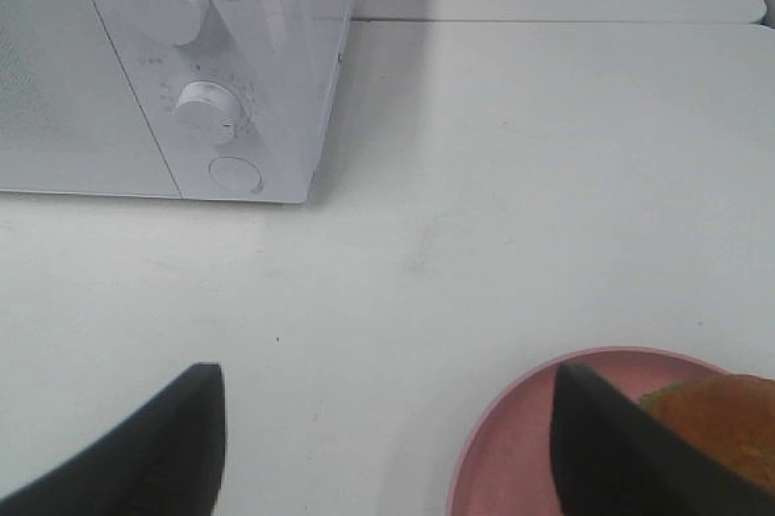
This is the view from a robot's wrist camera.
The horizontal offset in the image from the tool tip to the round pink plate located at <508, 492> is 6.8 centimetres right.
Relative to the jaws, the side-to-side position of the burger located at <745, 433> is 14.5 centimetres right.
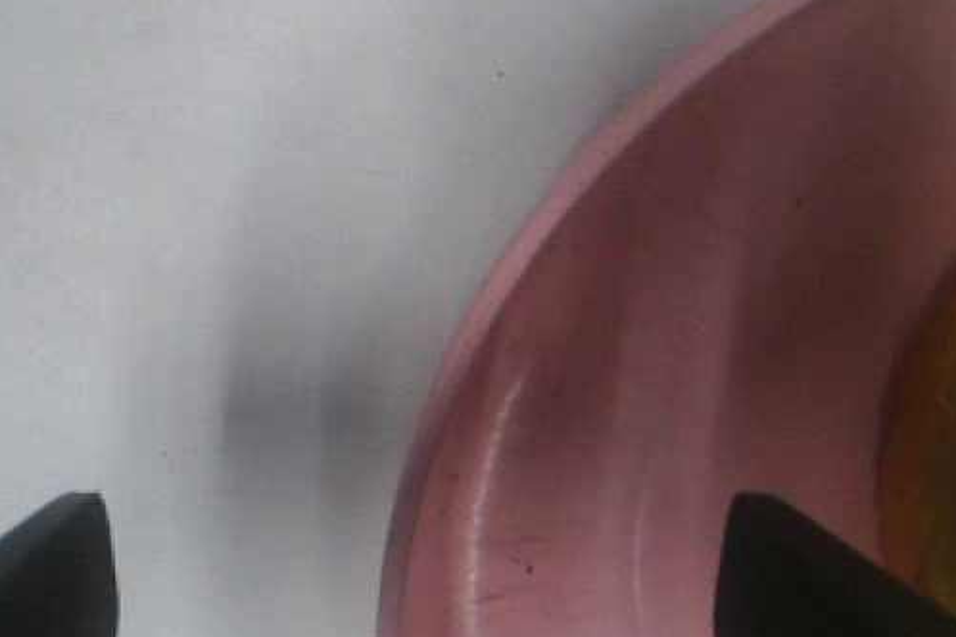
The horizontal offset in the image from the tool tip to the round pink plate located at <663, 469> is 4.2 centimetres right.
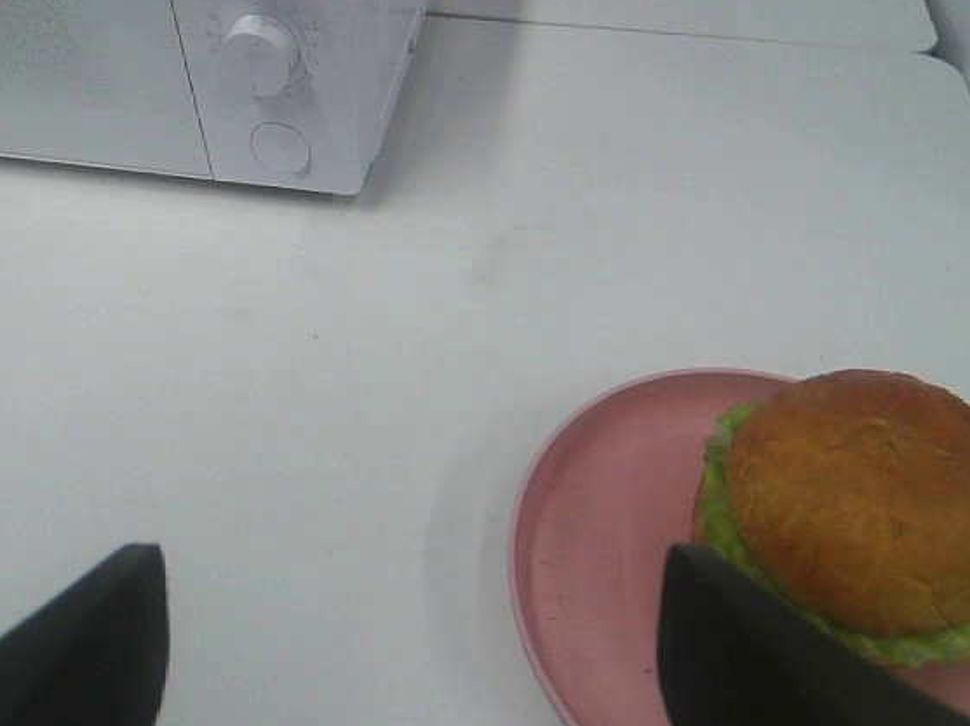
The horizontal offset in the image from the tool tip to the burger is 13.1 centimetres right.
